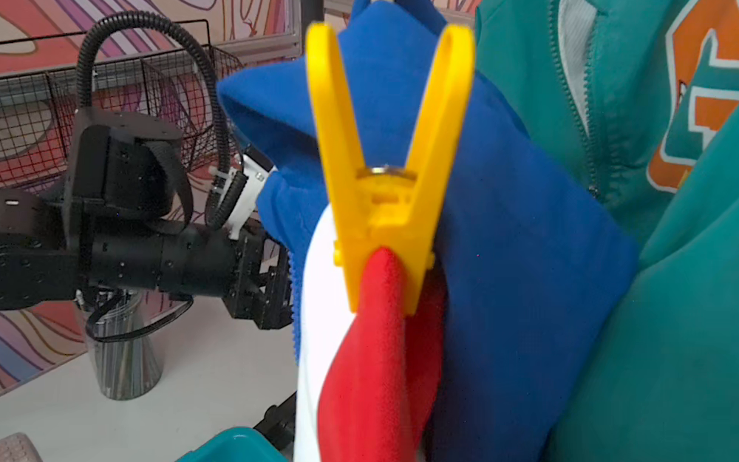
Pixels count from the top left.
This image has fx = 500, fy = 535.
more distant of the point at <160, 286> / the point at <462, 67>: the point at <160, 286>
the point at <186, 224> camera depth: 15.6in
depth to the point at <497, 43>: 16.6in
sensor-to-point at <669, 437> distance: 7.0in
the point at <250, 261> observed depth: 15.7in
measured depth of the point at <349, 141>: 3.4in
